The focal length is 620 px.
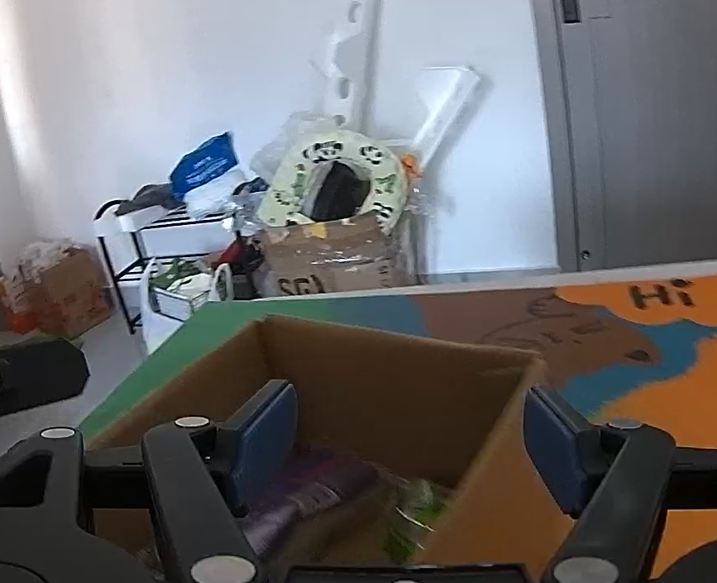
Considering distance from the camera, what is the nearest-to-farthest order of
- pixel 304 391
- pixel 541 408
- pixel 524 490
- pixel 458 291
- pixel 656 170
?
pixel 541 408, pixel 524 490, pixel 304 391, pixel 458 291, pixel 656 170

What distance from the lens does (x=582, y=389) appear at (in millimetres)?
372

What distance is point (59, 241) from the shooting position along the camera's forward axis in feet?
7.965

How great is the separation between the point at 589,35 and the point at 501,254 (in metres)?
0.745

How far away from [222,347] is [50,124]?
2.379 m

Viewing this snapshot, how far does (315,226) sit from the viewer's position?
1700 millimetres

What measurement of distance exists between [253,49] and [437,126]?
2.162ft

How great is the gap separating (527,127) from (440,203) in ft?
1.203

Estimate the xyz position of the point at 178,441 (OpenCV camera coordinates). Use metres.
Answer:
(-0.028, 0.023, 0.091)

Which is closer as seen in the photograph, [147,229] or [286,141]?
[286,141]

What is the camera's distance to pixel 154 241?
2.151 metres

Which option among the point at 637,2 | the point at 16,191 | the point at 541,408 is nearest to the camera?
the point at 541,408

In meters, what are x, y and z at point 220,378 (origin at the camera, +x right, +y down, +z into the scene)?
(-0.063, 0.040, 0.277)

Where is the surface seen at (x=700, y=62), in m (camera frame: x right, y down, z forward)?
(0.997, -0.663, 1.523)

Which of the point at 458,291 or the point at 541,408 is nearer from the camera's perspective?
the point at 541,408

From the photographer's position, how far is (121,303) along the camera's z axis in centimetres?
225.1

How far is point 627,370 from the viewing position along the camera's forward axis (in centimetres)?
37.8

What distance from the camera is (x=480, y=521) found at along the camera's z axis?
0.596 ft

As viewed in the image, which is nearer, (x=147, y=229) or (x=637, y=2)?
(x=637, y=2)

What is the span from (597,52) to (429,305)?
4.679 feet

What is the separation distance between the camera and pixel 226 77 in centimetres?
193.2

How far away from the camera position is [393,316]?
1.700 feet

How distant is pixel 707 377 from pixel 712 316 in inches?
3.22
